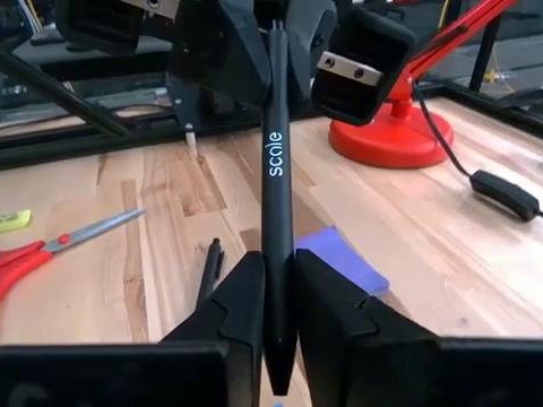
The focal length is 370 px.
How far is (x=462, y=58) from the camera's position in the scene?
3573mm

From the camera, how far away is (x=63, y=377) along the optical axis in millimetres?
34

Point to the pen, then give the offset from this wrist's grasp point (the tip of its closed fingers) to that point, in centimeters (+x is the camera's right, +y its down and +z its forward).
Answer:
(274, 170), offset (-0.2, -2.9, 0.7)

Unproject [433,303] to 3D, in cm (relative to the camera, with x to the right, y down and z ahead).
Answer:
(11.5, 7.1, 26.9)

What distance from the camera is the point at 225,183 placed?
40.6 cm

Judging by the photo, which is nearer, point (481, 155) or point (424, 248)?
point (424, 248)

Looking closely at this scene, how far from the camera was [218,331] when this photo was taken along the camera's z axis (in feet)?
0.198

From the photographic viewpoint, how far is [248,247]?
31.8 centimetres

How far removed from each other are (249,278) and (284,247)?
0.84 inches

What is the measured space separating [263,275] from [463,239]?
11.48 inches

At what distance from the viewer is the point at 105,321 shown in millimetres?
251

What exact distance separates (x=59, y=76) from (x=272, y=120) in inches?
29.32

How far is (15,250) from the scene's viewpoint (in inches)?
11.65

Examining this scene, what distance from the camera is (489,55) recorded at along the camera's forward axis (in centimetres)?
302.2

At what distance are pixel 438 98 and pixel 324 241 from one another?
0.421m

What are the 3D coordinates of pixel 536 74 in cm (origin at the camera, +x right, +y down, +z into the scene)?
(235.3, -115.3, 342.5)

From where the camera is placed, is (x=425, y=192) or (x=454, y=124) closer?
(x=425, y=192)

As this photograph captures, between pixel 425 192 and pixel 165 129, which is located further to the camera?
pixel 165 129
